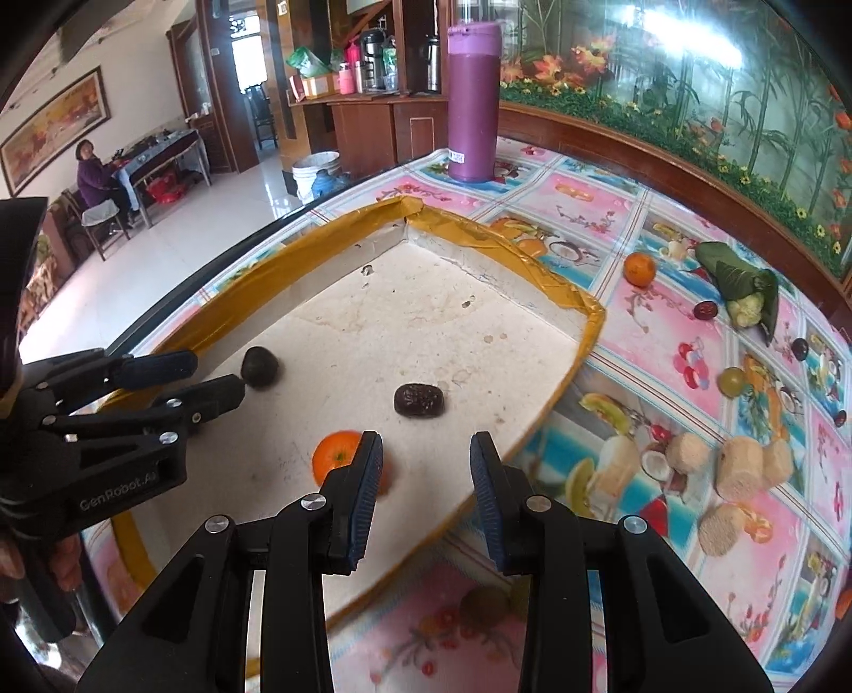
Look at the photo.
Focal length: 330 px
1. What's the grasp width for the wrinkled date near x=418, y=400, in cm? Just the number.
1.8
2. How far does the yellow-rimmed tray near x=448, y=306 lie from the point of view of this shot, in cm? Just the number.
22.8
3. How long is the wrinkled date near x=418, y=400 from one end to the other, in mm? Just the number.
26
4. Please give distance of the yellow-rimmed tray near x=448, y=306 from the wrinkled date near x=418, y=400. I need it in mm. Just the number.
85
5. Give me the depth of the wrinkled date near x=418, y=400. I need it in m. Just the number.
0.168
